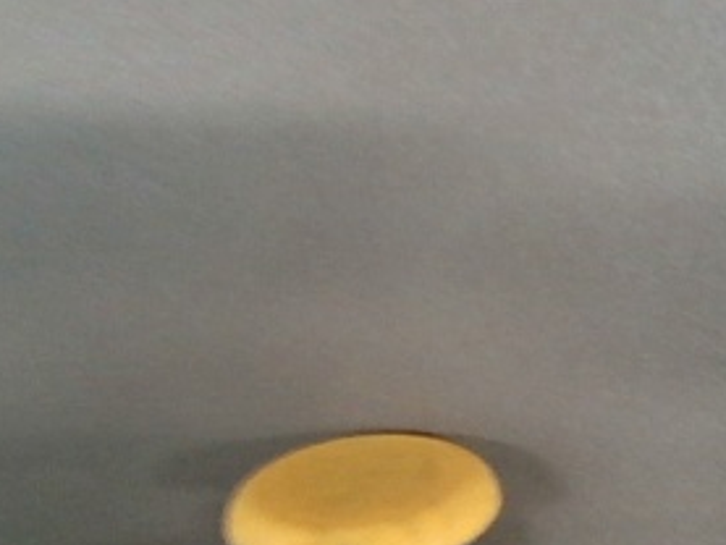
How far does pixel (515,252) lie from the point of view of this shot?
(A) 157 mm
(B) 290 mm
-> (A) 157 mm
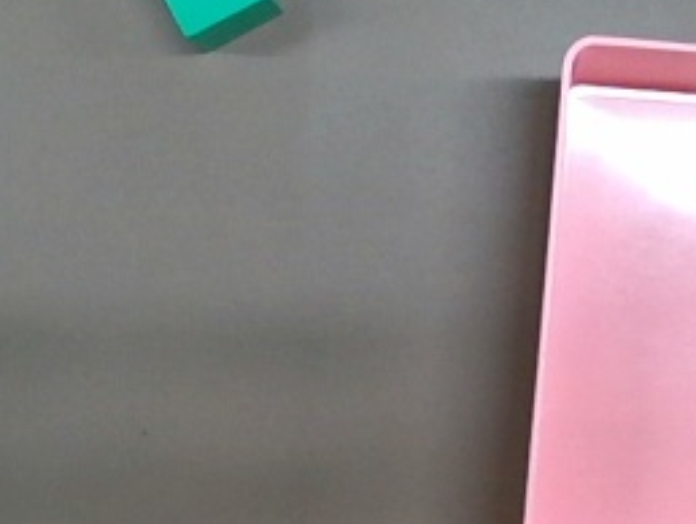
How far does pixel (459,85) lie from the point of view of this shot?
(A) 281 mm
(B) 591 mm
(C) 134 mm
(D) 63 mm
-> (B) 591 mm
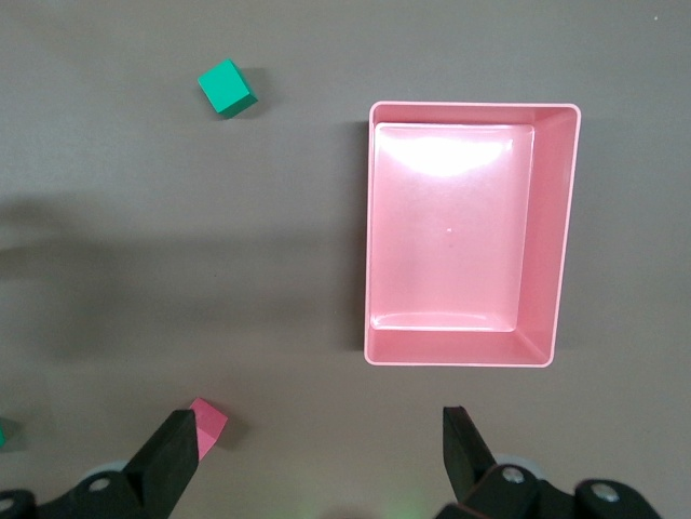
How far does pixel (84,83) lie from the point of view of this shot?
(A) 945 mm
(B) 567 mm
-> (B) 567 mm
